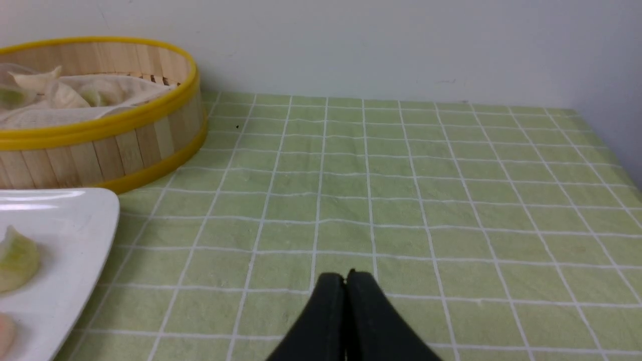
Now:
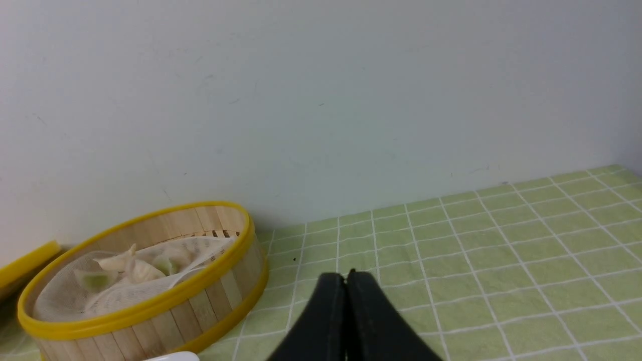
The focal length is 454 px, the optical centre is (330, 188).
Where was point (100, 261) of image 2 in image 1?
[16, 76]
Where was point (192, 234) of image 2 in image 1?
[128, 74]
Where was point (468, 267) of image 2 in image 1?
[410, 172]
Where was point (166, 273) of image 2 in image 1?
[93, 104]
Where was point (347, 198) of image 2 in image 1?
[306, 77]
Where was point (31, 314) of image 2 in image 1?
out of view
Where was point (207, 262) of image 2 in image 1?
[140, 104]
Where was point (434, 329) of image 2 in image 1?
[366, 220]
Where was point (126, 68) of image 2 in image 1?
out of view
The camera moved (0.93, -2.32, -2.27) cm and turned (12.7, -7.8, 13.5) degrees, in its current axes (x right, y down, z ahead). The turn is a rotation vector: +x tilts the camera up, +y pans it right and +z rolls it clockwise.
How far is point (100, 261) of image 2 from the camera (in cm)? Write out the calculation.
Same point in image 1: (16, 76)
Lens distortion: small
Without the rotation = (16, 76) rotated by (-12.7, 7.8, -13.5) degrees = (98, 245)
Parallax in y = 245 - 261 = -16 px
Pixels from centre = 245 - 188 = 57 px
Depth = (focal length · move down - pixels from centre · move ahead) / parallax = (454 · (-2.32) - 57 · (-2.27)) / (-16) = (-1053.28 - (-129.39)) / (-16) = -923.89 / (-16) = 57.7 cm
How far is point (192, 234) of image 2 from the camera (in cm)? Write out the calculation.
Same point in image 1: (128, 74)
Lens distortion: small
Without the rotation = (128, 74) rotated by (-12.7, 7.8, -13.5) degrees = (193, 219)
Parallax in y = 219 - 234 = -15 px
Pixels from centre = 219 - 188 = 31 px
Depth = (focal length · move down - pixels from centre · move ahead) / parallax = (454 · (-2.32) - 31 · (-2.27)) / (-15) = (-1053.28 - (-70.37)) / (-15) = -982.91 / (-15) = 65.5 cm
